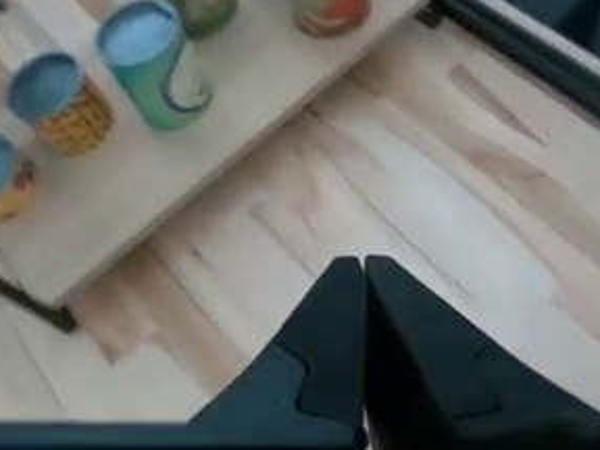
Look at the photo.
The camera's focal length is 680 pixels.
Which half of the photo, left or right, would you crop off to get rid of the green-labelled can at column 148, row 55? Answer: Left
Is the green-labelled can at column 148, row 55 more or less of a hazard to an arm working on the left side of the view than to one on the right? Answer: More
